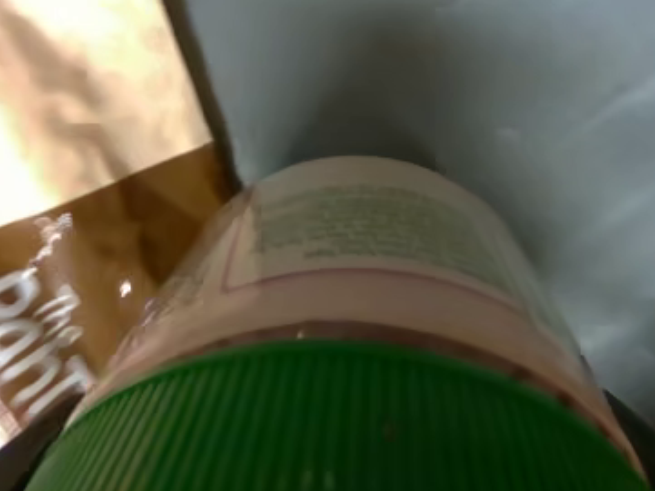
Input: In terms of distance from the camera, by what margin does the surface at (625, 341) exceed the surface at (291, 35)?
Output: 2 cm.
Input: The surface at (516, 15) — depth?
(A) 11 cm
(B) 8 cm
(C) 17 cm
(D) 24 cm
Output: (A)
Input: I need the actual distance from the surface at (445, 91) to the surface at (291, 35), not the on-screen one.
(A) 3 cm
(B) 2 cm
(C) 1 cm
Output: (A)
Input: Is the surface at (39, 299) more distant from the camera than 20 cm?
(A) Yes
(B) No
Output: (B)
Input: Quick one: depth of the surface at (445, 91)?
(A) 6 cm
(B) 12 cm
Output: (B)
Input: Where along the depth axis is the surface at (420, 29), counting from the camera?
(A) 6 cm
(B) 12 cm
Output: (B)
